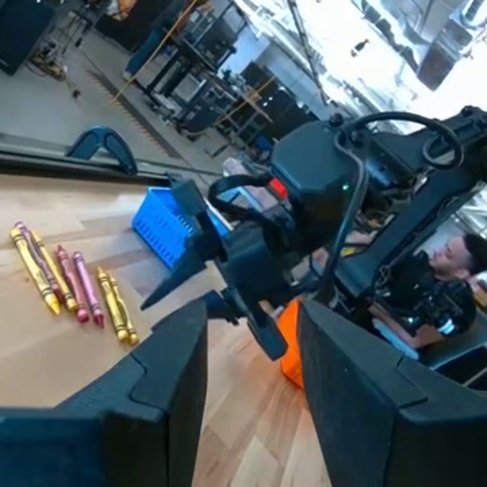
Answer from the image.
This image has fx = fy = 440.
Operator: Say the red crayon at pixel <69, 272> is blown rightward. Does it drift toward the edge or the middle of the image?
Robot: the middle
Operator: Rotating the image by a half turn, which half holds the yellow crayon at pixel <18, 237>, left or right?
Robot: right
